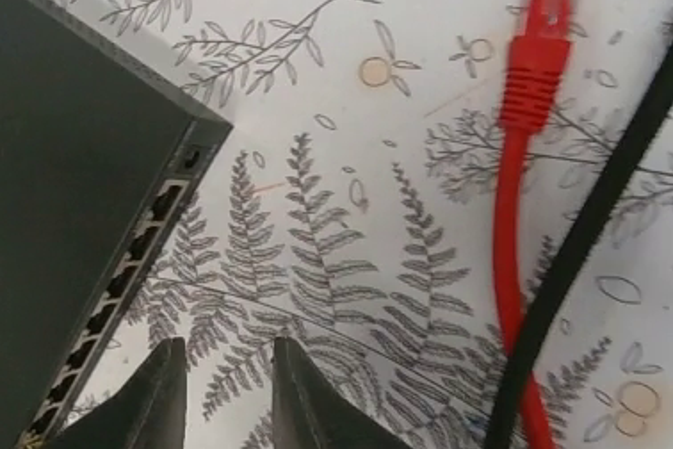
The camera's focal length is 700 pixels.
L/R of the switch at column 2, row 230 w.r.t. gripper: left
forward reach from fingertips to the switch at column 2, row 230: 68 mm
